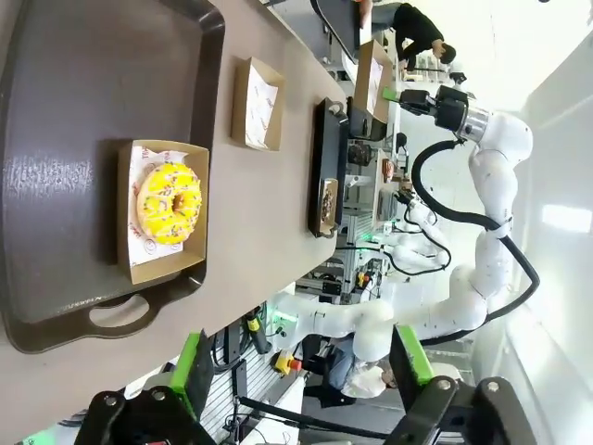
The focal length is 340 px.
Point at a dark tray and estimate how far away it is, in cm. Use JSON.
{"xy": [56, 111], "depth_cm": 23.4}
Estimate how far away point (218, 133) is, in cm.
48.3
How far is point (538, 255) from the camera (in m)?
2.98
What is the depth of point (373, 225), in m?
2.72
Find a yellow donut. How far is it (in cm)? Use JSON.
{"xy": [168, 203], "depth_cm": 35.1}
